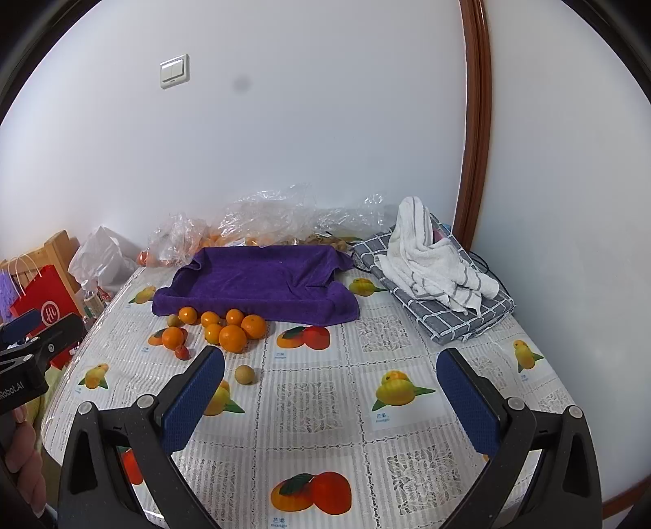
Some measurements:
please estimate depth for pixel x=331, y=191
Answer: 63.4 centimeters
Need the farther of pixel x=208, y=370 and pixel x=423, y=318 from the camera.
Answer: pixel x=423, y=318
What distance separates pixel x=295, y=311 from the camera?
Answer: 40.6 centimeters
